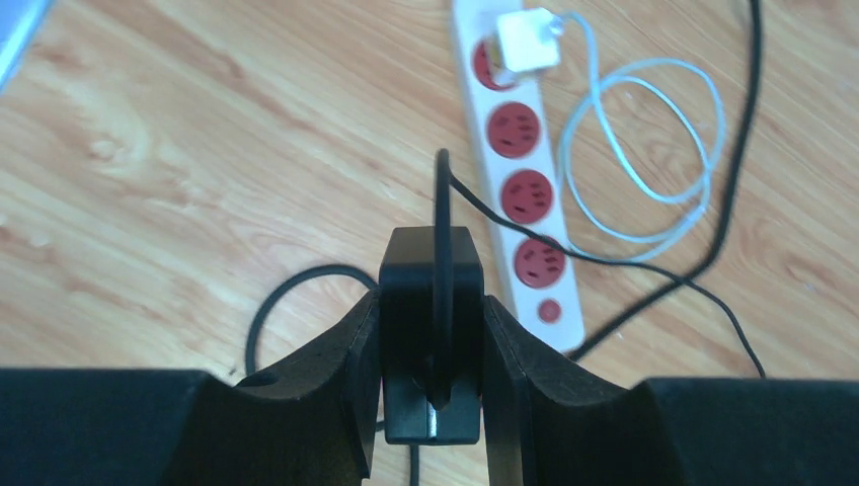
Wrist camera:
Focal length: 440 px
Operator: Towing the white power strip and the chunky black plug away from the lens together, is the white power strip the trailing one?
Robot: no
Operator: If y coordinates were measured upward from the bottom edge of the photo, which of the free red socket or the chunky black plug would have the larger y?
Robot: the free red socket
